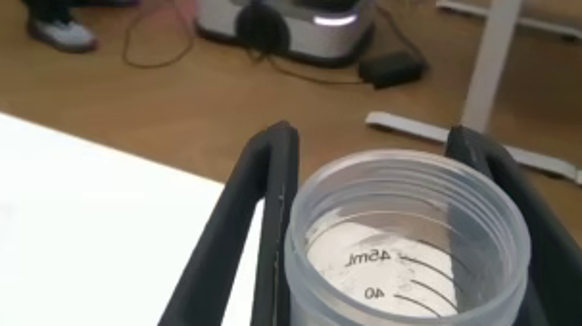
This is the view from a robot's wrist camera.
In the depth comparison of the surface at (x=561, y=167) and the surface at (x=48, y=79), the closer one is the surface at (x=561, y=167).
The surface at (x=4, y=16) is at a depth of 225 cm.
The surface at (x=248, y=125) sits 179 cm from the camera.
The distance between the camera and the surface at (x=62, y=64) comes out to 200 cm.
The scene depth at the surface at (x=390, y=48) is 221 cm.
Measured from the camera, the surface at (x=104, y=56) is 206 cm away.
